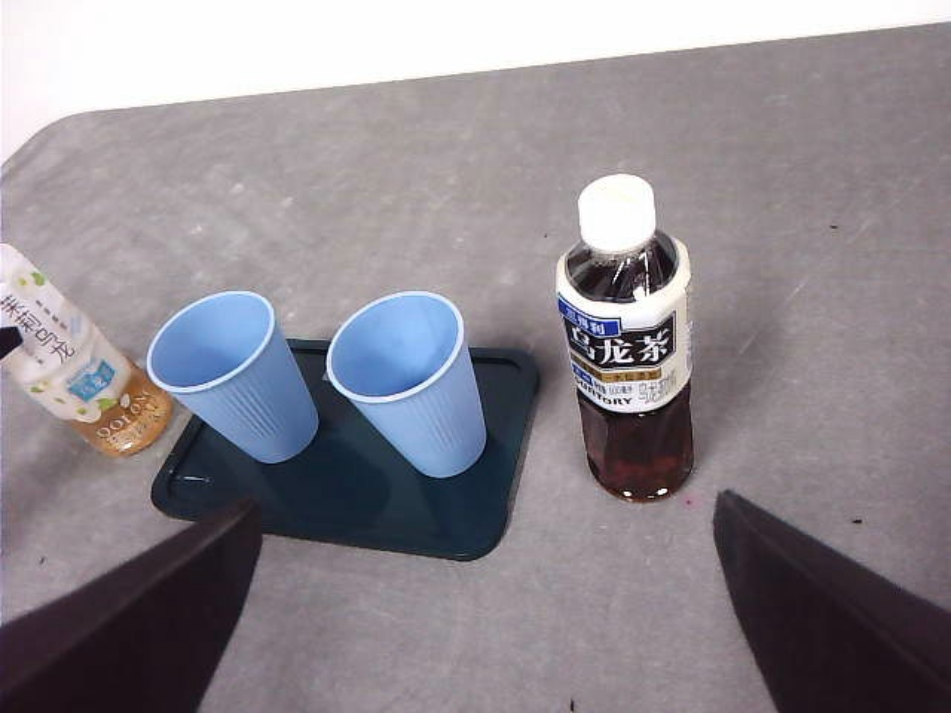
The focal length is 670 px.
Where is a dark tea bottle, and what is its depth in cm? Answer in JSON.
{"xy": [627, 357], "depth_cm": 29.6}
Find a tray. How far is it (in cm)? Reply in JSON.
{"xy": [372, 499], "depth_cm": 44.0}
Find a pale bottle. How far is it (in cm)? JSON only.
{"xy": [76, 378], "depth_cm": 44.8}
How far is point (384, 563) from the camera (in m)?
0.415
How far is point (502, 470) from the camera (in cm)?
43.0
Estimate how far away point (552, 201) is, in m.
0.597
